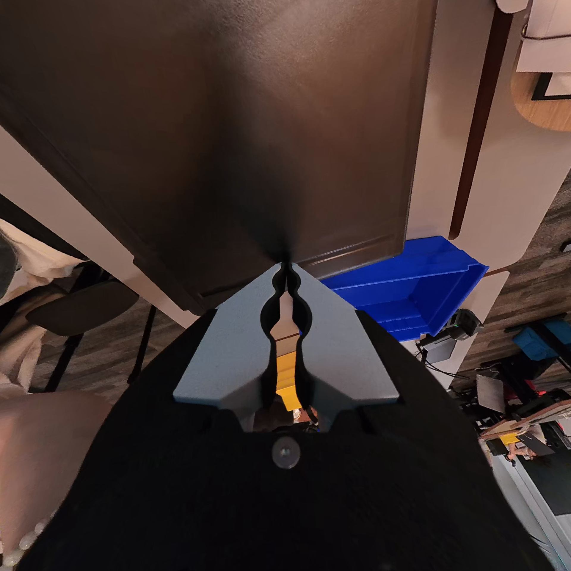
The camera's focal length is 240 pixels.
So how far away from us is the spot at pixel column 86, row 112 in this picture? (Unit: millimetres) Roughly 86 mm from the viewpoint.
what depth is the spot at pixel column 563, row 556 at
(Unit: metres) Maybe 3.944 m.
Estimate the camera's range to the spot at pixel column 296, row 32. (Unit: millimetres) 80 mm.
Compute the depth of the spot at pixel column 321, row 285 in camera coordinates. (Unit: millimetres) The depth is 110 mm.
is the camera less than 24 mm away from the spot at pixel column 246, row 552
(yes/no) No
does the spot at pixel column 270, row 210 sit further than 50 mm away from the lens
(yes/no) Yes
